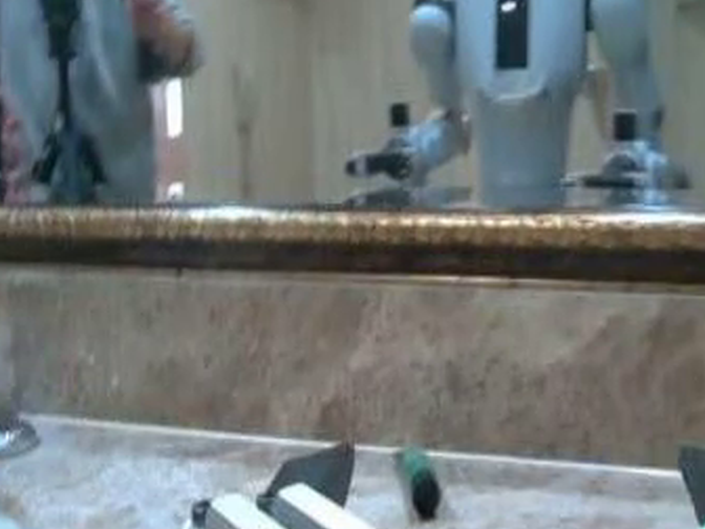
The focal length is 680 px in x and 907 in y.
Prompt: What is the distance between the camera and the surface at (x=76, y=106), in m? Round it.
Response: Roughly 1.77 m.

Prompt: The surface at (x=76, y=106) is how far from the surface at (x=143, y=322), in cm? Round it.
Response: Roughly 113 cm.

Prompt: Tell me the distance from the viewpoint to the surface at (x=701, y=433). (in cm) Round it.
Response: Roughly 57 cm.

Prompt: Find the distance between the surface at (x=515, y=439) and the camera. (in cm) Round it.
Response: Roughly 63 cm.

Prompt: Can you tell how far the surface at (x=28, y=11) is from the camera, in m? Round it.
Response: Roughly 1.73 m.

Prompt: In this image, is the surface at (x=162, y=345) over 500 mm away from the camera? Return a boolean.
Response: True

